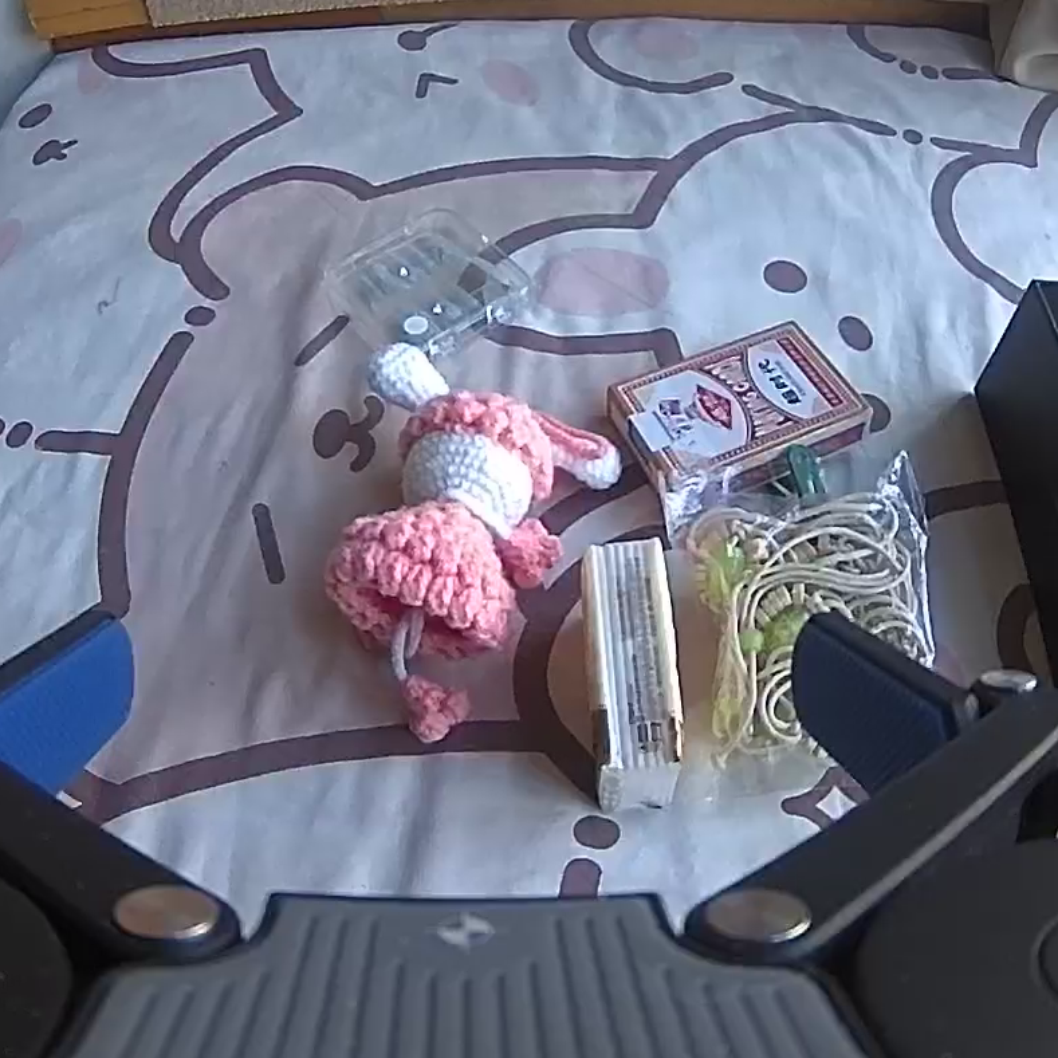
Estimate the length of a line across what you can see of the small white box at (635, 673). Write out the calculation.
Physical size ≈ 2.7 cm
Edges: (588, 678), (678, 670)
Size in the image = √((678 - 588)² + (678 - 670)²) = 90 px
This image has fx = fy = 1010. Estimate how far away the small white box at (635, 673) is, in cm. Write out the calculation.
Distance = focal length · physical size / size in the image = 1010 · 2.7 / 90 = 30.3 cm
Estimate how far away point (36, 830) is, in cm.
6.8
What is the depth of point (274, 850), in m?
0.303
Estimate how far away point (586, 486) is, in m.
0.384
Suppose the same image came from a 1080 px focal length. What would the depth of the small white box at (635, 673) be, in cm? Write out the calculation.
Distance = focal length · physical size / size in the image = 1080 · 2.7 / 90 = 32.4 cm
